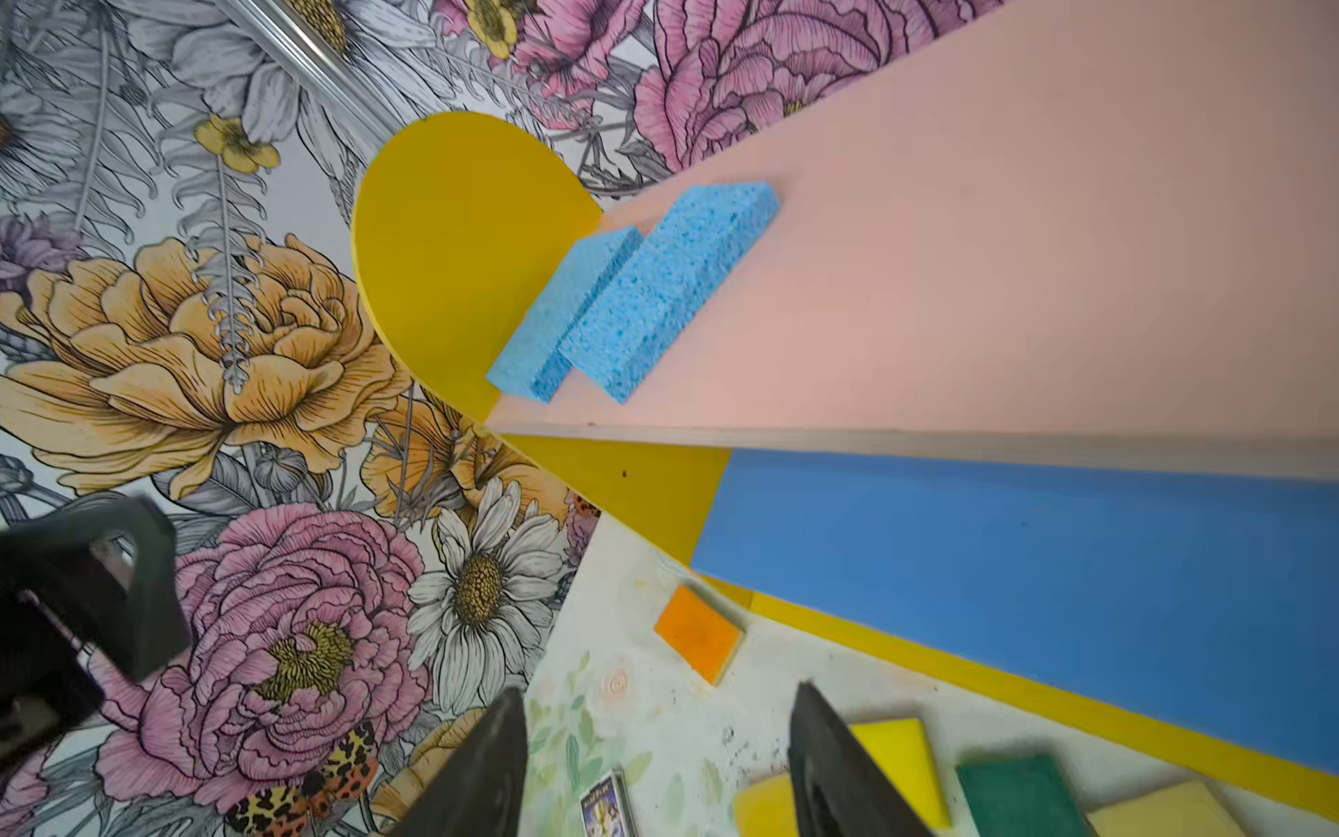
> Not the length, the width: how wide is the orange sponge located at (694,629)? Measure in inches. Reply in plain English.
The orange sponge located at (694,629) is approximately 2.7 in in width.
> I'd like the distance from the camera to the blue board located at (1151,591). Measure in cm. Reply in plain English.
The blue board located at (1151,591) is at a depth of 27.6 cm.
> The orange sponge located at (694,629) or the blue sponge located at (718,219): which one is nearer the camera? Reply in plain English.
The nearer to the camera, of the orange sponge located at (694,629) and the blue sponge located at (718,219), is the blue sponge.
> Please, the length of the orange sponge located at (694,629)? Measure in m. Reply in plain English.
The longest visible dimension of the orange sponge located at (694,629) is 0.106 m.
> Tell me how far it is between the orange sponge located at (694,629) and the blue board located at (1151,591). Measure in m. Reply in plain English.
The blue board located at (1151,591) lies at a distance from the orange sponge located at (694,629) of about 0.426 m.
